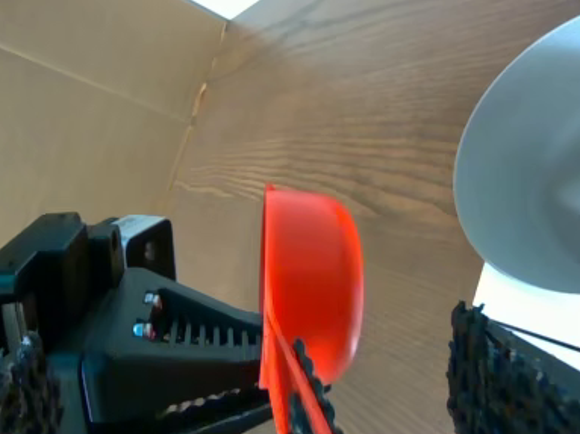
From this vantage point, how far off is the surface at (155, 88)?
0.887m
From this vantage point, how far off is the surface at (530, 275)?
0.210m
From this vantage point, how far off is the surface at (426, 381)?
0.326m
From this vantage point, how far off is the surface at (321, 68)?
0.568m
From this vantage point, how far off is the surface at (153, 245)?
0.219m
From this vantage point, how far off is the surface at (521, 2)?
0.355m
